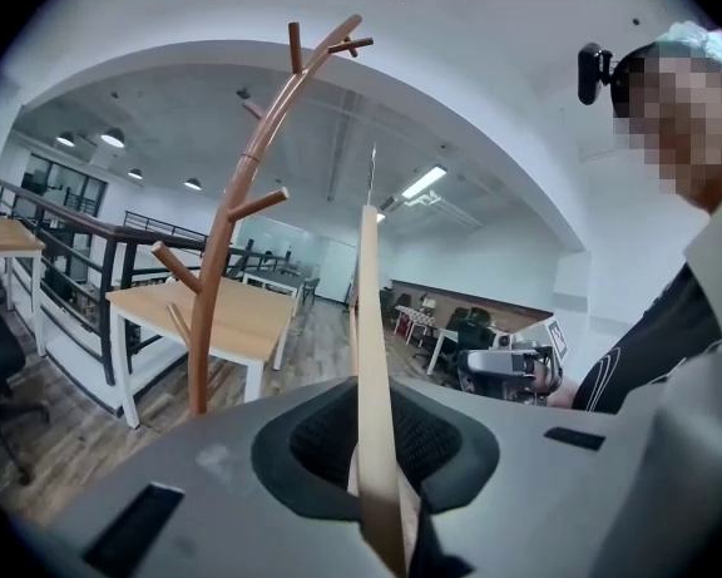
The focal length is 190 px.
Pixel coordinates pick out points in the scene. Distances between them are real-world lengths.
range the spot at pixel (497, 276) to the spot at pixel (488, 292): 1.0 ft.
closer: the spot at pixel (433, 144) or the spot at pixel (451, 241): The spot at pixel (433, 144).
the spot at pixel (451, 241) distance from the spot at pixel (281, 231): 14.8 ft.
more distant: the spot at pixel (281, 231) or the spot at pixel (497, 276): The spot at pixel (281, 231).
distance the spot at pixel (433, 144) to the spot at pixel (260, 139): 9.7 ft.
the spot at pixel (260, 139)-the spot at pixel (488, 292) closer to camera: The spot at pixel (260, 139).
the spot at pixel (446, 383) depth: 7.7 ft.
